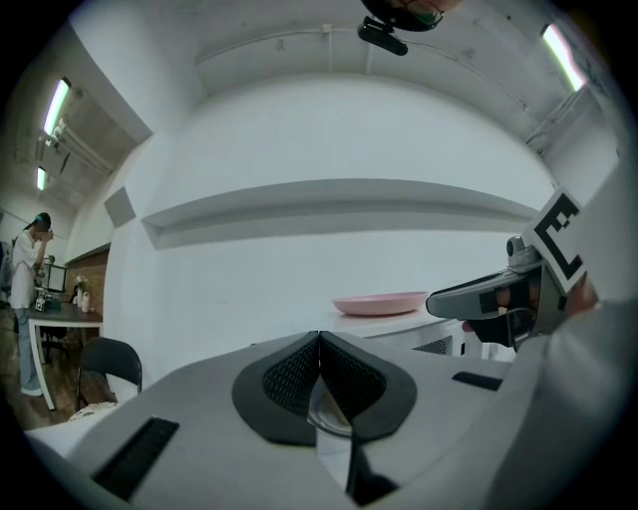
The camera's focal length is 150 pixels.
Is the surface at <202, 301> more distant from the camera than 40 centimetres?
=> Yes.
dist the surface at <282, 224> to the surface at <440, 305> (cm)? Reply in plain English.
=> Best guess: 64.8 centimetres.
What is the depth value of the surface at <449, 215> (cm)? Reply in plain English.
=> I'd estimate 65.2 centimetres.
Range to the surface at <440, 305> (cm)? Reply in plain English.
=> Its depth is about 12.8 centimetres.
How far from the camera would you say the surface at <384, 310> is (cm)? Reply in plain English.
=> I'd estimate 26.3 centimetres.
